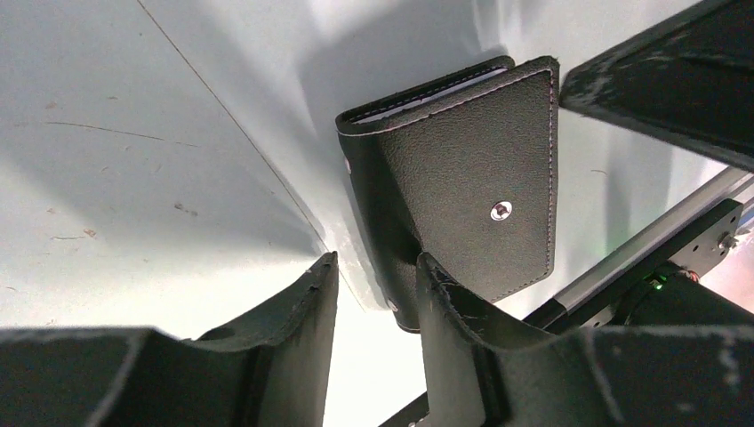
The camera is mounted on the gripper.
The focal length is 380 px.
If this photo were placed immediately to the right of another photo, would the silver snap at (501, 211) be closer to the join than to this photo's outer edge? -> no
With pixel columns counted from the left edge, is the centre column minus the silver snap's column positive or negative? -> negative
